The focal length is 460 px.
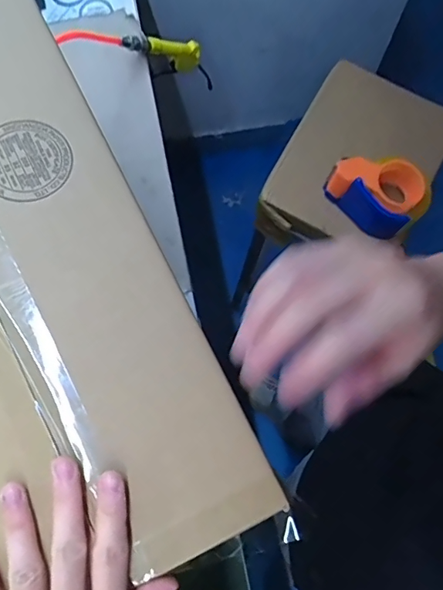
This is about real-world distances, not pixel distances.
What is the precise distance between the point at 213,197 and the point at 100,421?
134.0cm

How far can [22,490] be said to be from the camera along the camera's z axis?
252 millimetres

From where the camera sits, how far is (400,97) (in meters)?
0.861

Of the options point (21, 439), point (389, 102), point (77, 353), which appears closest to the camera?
point (21, 439)

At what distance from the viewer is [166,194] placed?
0.731m

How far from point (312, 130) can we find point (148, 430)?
0.638 meters

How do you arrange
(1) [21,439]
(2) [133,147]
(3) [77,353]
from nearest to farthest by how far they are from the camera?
(1) [21,439]
(3) [77,353]
(2) [133,147]

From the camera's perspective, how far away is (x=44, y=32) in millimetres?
359

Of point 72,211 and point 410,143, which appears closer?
point 72,211

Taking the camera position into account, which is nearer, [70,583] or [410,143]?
[70,583]

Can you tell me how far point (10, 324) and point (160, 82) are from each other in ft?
4.123

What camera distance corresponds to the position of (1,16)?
35.5 cm

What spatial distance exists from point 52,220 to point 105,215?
3.5 cm

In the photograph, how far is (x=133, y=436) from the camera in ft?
0.945

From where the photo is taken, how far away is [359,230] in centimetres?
78.3

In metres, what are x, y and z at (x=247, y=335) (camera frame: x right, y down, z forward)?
(0.014, 0.023, 0.252)

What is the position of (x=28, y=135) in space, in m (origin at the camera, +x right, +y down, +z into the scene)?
(-0.131, -0.107, 0.326)

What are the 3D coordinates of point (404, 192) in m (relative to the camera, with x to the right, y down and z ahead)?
(0.295, -0.163, 0.764)

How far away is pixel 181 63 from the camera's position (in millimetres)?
867

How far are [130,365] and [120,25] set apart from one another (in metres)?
0.723

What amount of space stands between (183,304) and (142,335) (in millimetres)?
34

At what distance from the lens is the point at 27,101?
0.335 meters

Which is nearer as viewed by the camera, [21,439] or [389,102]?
[21,439]
